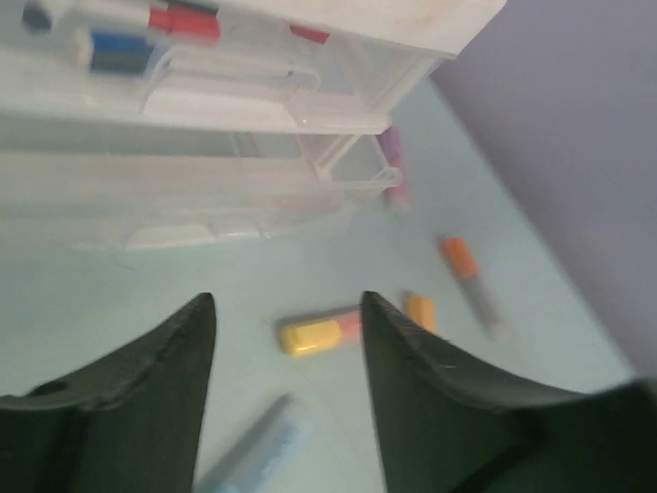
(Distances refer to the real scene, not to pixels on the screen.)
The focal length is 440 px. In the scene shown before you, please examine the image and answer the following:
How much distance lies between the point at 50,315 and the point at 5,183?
0.088 metres

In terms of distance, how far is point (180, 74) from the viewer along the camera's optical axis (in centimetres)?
19.6

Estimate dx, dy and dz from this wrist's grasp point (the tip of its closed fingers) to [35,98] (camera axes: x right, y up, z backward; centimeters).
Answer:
(-9.9, 7.6, -1.2)

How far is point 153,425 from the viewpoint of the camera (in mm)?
81

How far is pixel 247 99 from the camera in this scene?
8.54 inches

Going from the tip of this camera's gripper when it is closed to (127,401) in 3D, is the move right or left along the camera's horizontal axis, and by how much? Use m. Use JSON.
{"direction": "left", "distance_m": 0.018}

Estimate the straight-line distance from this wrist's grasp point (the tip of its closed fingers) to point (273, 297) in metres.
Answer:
0.195

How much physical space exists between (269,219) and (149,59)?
0.578ft

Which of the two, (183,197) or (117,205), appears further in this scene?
(183,197)

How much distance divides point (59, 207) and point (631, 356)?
71.8cm

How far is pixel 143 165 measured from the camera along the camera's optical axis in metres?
0.237

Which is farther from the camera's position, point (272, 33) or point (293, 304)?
point (293, 304)

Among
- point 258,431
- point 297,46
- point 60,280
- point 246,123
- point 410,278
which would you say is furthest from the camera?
point 410,278

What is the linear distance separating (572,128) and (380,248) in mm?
363

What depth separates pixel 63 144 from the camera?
0.227 meters

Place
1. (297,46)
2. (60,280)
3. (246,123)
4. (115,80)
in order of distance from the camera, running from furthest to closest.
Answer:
(60,280) → (297,46) → (246,123) → (115,80)

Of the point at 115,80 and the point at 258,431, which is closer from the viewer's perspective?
the point at 115,80

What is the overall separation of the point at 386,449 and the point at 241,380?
0.660 ft

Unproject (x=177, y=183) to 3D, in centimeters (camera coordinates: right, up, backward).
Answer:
(-8.8, 3.6, -24.8)

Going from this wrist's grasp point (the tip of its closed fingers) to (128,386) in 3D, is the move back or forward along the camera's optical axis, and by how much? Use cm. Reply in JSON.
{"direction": "back", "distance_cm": 7.8}

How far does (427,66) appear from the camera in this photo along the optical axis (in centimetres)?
24.6

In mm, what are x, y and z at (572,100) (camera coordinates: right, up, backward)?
(319, 192, -606)

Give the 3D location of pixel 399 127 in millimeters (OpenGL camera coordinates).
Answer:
(87, 147, -558)

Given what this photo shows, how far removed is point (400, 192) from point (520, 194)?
287 mm

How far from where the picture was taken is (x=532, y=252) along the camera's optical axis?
596 mm

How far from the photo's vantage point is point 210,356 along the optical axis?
138 mm

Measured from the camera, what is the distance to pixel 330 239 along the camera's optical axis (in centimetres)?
40.2
